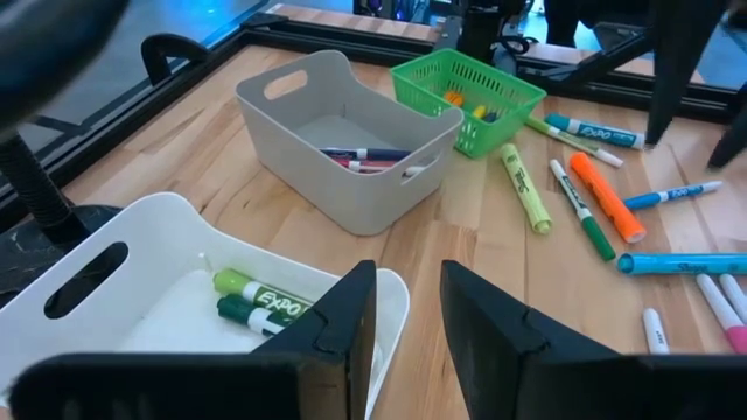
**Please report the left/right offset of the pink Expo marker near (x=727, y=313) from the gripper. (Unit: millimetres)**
It comes to 264 millimetres to the right.

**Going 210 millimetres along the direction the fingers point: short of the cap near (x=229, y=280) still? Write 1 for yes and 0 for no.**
0

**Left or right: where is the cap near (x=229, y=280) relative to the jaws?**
The cap near (x=229, y=280)? left.

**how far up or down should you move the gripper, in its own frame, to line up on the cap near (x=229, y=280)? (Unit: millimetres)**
It's 89 millimetres down in the gripper's frame.

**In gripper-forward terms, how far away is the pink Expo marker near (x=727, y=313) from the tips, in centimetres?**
15.3 centimetres.

